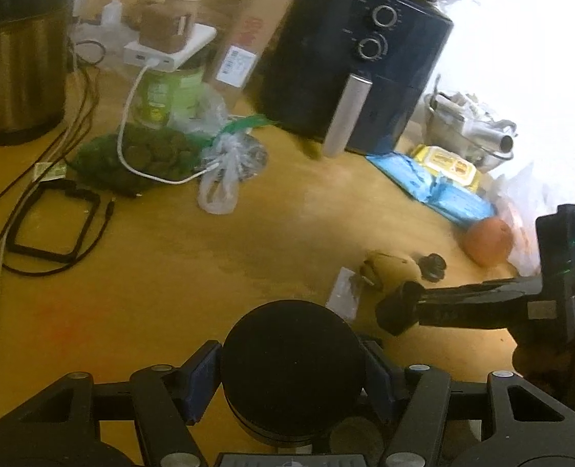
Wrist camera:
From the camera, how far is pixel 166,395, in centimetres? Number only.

8.5

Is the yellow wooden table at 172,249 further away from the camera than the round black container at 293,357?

Yes.

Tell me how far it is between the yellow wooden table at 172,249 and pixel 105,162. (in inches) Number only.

5.4

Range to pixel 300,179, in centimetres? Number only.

54.5

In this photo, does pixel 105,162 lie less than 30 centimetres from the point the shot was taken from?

No.

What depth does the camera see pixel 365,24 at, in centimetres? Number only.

47.2

